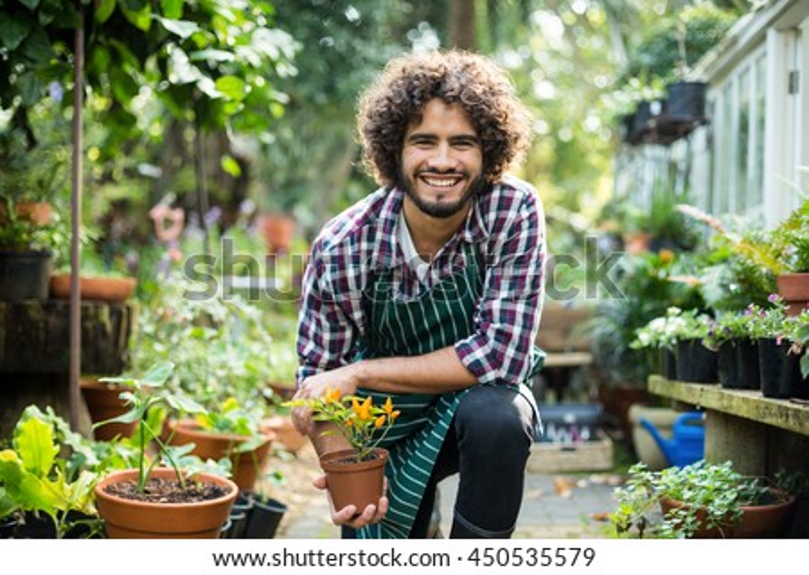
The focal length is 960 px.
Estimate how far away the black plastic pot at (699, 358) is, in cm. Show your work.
Edges: (697, 339), (697, 383)
True size ≈ 15.4 cm
Size in pixels = 383 - 339 = 44 px
Distance = focal length · true size / size in pixels = 960 · 15.4 / 44 = 336.0 cm
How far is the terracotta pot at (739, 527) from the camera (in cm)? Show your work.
Edges: (661, 510), (793, 510)
True size ≈ 36.0 cm
Size in pixels = 793 - 661 = 132 px
Distance = focal length · true size / size in pixels = 960 · 36.0 / 132 = 261.8 cm
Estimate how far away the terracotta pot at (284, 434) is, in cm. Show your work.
Edges: (264, 418), (302, 448)
True size ≈ 22.7 cm
Size in pixels = √((302 - 264)² + (448 - 418)²) = 48 px
Distance = focal length · true size / size in pixels = 960 · 22.7 / 48 = 454.0 cm
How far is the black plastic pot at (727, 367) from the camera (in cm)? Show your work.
Edges: (726, 341), (728, 388)
True size ≈ 15.0 cm
Size in pixels = √((728 - 726)² + (388 - 341)²) = 47 px
Distance = focal length · true size / size in pixels = 960 · 15.0 / 47 = 306.4 cm
